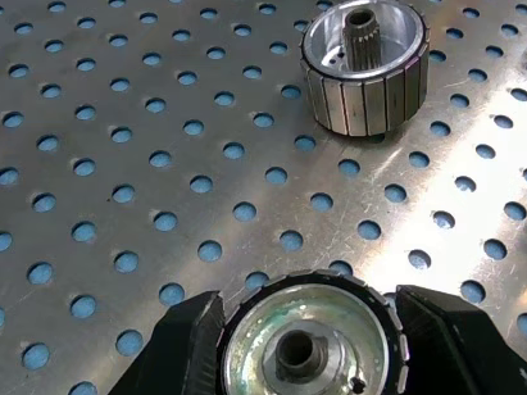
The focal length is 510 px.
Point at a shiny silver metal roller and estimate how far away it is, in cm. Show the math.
Location: (366, 50)
Endpoints: (303, 66), (427, 66)
Span in the image = 427 - 303 = 124 px
Real span ≈ 3.7 cm
Depth = focal length × real span / span in the image = 510 × 3.7 / 124 = 15.2 cm
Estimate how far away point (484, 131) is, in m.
0.162
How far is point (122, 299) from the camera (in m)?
0.132
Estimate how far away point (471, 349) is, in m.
0.075
